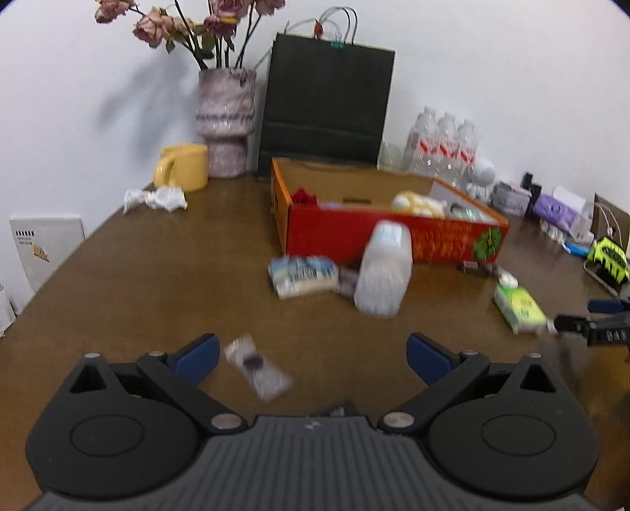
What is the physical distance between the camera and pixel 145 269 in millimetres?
283

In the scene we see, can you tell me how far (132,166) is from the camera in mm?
649

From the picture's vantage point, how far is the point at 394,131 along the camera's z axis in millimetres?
678

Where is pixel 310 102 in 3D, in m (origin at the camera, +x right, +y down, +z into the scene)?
(-0.005, -0.325, 0.532)

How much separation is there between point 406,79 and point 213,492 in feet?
2.61

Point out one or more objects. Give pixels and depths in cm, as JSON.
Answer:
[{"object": "green tissue pack", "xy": [519, 309], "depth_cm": 26.7}, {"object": "blue-white packet", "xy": [303, 274], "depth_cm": 28.0}, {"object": "red cardboard box", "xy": [433, 241], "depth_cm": 34.3}, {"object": "translucent plastic tub", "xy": [384, 271], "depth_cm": 24.5}, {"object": "yellow plush", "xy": [417, 201], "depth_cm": 41.7}, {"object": "yellow mug", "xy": [182, 167], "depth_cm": 47.2}]

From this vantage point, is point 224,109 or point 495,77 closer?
point 224,109

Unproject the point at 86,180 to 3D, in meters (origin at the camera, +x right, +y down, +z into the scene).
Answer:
(-0.659, -0.241, 0.641)

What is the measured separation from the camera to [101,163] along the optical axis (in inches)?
24.67

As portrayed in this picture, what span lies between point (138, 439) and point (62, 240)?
1047mm

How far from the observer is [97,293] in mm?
237

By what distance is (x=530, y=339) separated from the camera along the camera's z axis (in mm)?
252

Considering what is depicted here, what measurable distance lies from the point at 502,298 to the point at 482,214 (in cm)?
18.3

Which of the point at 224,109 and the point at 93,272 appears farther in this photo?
the point at 224,109

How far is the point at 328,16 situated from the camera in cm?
50.9

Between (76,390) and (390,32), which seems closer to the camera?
(76,390)

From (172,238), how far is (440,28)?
0.79 meters

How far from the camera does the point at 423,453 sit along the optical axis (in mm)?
48
